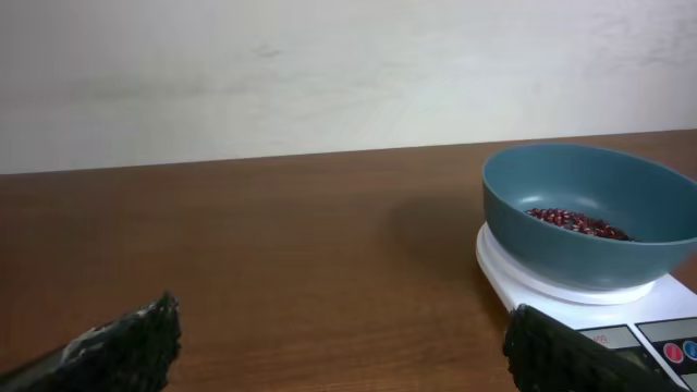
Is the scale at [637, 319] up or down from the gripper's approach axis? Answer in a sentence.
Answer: To aim directly at the scale at [637, 319], the end effector must shift, in its own frame, down.
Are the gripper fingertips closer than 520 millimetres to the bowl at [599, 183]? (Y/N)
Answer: Y
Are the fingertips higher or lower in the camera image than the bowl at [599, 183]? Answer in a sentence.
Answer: The fingertips are lower in the camera image.
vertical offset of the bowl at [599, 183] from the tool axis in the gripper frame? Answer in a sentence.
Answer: The gripper's vertical error to the bowl at [599, 183], expressed in its own frame, is 7.1 centimetres down.
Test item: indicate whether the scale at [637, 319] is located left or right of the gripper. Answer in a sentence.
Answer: To grasp the scale at [637, 319], the jaws have to slide right.
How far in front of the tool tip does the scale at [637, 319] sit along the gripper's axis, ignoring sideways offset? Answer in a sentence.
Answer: In the gripper's forward direction, the gap from the tips to the scale at [637, 319] measures 13.1 centimetres.
